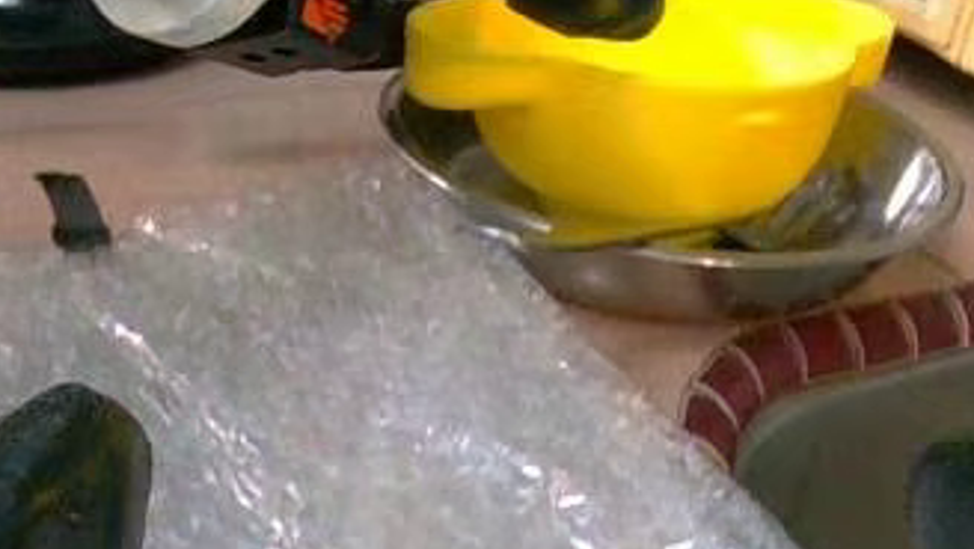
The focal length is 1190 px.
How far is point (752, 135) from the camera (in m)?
0.300
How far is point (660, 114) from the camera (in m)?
0.295
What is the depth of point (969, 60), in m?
0.425
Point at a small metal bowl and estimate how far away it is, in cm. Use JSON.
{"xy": [880, 194], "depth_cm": 33.7}
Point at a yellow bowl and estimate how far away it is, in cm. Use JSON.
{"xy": [696, 126], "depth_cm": 29.6}
